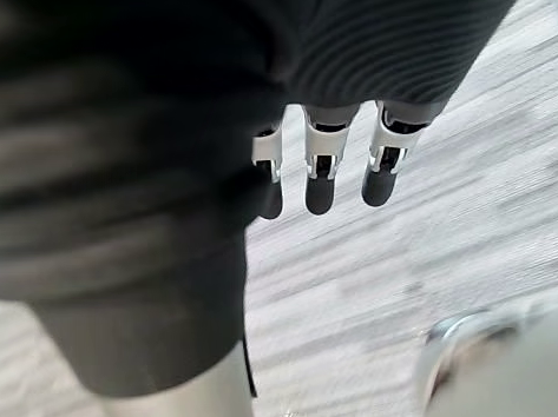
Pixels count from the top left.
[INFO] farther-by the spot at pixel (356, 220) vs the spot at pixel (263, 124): 500 millimeters
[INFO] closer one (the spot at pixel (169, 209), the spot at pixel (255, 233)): the spot at pixel (169, 209)
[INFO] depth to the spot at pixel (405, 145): 151 millimeters
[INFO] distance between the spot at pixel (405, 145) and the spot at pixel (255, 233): 494 millimeters
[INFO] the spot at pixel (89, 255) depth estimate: 52 millimeters
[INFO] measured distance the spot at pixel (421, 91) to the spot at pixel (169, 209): 80 millimeters
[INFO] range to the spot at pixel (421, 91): 101 millimeters
